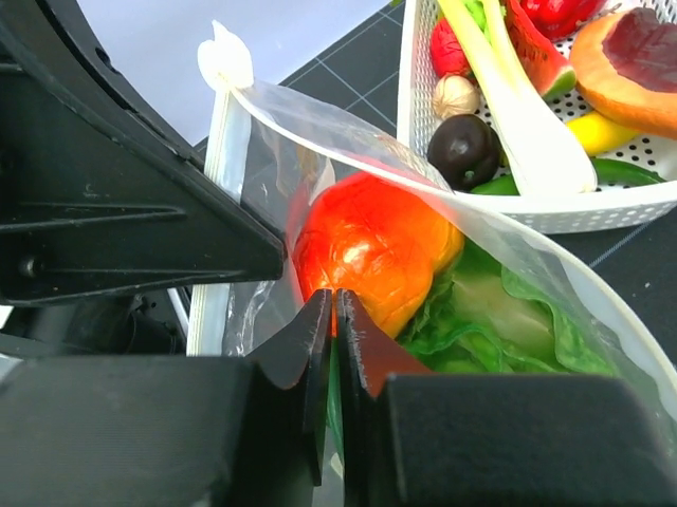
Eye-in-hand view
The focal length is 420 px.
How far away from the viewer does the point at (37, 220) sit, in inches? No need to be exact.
4 inches.
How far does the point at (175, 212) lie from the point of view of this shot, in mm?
About 120 millimeters from the camera.
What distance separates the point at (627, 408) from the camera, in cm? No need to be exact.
3 centimeters.
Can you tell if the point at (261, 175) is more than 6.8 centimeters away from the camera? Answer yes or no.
yes
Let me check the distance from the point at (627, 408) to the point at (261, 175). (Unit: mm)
The distance is about 121 millimeters.
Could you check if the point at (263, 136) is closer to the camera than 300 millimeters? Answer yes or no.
yes
